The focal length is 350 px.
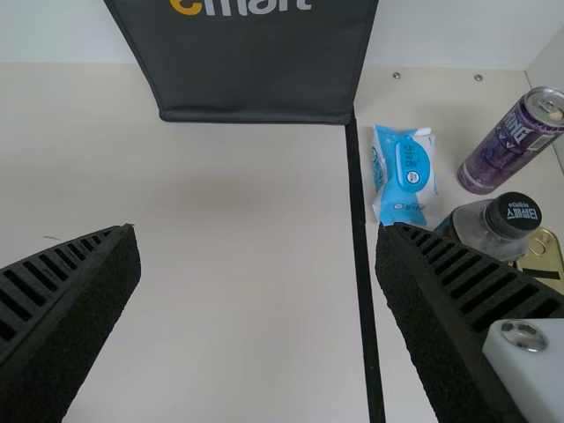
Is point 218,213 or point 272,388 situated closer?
point 272,388

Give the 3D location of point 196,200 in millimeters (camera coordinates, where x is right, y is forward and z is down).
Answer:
(-121, 485, -15)

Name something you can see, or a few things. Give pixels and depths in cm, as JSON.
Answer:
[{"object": "gold tin", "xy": [538, 260], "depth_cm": 44.4}]

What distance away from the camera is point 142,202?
483 mm

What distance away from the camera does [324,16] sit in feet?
1.246

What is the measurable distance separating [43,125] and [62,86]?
0.081 meters

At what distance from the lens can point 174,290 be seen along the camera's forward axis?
43.2 centimetres

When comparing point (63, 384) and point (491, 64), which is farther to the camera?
point (491, 64)

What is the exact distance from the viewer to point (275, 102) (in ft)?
1.666

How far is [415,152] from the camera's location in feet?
1.468

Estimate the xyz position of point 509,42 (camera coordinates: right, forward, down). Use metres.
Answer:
(0.369, 0.557, -0.274)

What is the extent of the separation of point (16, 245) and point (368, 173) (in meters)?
0.493

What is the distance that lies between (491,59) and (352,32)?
1.111 feet

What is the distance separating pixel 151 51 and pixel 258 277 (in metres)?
0.312

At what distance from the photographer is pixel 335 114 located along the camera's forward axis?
52.9cm

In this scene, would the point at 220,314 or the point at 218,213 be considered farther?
the point at 218,213

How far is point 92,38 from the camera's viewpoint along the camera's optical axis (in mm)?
554

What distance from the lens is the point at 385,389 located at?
388 mm
